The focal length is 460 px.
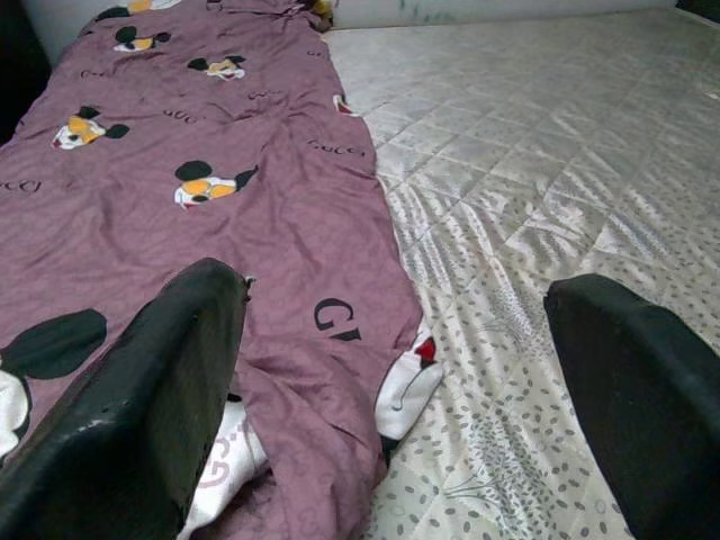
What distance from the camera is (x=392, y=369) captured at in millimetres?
438

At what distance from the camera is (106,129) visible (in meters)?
0.839

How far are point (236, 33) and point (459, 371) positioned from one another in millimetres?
1046

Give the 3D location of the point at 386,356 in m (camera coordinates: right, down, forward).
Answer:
(0.025, 0.089, 0.453)

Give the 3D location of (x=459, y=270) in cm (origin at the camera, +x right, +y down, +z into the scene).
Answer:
(12.4, 0.6, 58.1)

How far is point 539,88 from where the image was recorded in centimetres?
99.8

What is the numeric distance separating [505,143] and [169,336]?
0.836 m

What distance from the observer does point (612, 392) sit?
0.079m

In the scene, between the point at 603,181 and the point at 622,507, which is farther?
the point at 603,181

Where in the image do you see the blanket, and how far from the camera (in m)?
(224,203), 0.668 m

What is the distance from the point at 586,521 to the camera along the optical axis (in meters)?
0.369

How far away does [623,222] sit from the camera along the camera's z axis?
651 millimetres

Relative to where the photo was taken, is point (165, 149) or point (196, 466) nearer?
point (196, 466)

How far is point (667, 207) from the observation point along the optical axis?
67.8cm

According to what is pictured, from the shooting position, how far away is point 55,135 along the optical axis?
2.720 ft

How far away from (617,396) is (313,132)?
0.790 m

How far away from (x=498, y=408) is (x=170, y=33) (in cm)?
114.1

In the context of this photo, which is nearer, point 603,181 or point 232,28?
point 603,181
